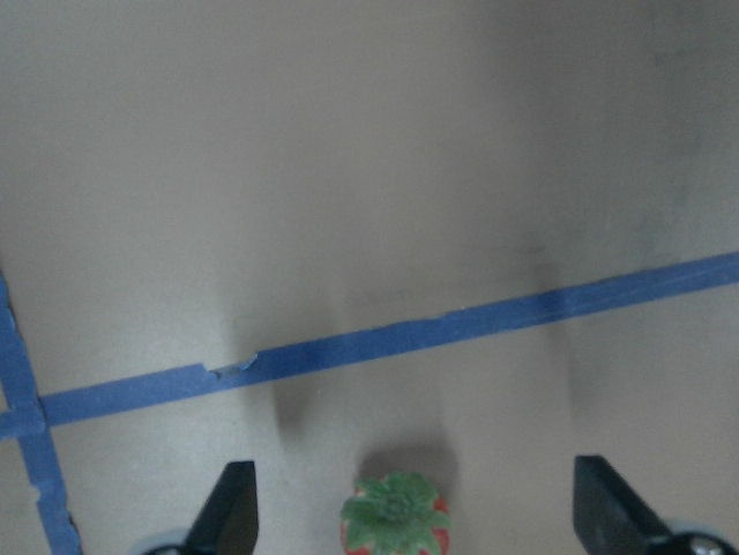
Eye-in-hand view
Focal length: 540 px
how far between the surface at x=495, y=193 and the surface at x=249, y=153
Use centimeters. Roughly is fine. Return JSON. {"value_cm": 7}
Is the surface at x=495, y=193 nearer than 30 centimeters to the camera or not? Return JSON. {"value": true}
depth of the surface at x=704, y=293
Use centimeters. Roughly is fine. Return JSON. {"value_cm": 17}
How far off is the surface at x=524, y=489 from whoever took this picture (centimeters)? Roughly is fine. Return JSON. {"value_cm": 18}
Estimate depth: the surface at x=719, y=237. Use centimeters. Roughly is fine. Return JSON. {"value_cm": 17}
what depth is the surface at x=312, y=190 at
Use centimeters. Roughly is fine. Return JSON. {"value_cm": 16}
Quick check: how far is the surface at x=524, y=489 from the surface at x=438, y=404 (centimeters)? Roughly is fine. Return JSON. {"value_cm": 4}
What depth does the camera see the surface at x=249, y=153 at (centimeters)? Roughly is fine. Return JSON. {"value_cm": 16}
